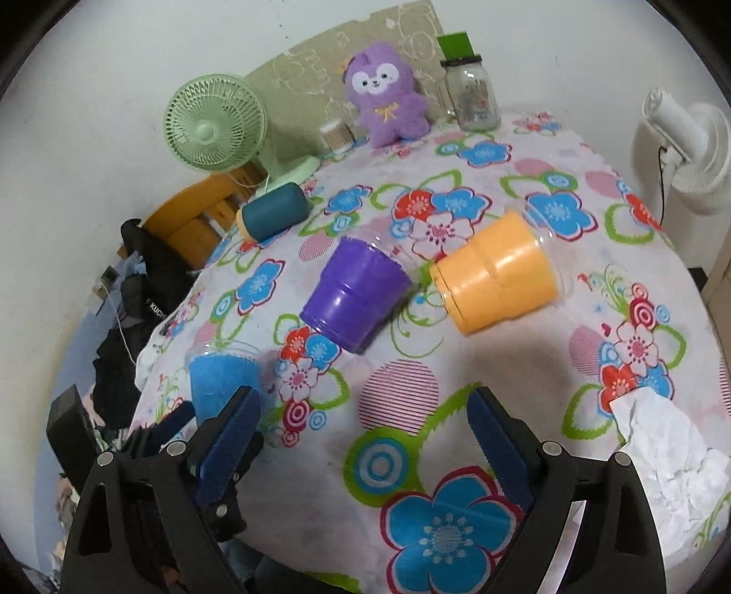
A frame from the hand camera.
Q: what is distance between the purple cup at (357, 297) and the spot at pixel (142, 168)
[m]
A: Roughly 0.996 m in a straight line.
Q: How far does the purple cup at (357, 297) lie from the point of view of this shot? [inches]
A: Estimated at 7.6 in.
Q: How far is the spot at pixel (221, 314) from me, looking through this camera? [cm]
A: About 36.0 cm from the camera.
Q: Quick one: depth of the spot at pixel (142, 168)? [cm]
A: It's roughly 64.2 cm from the lens.
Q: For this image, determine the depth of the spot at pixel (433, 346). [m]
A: Around 0.203 m.
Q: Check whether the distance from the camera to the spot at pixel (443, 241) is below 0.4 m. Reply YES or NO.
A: YES
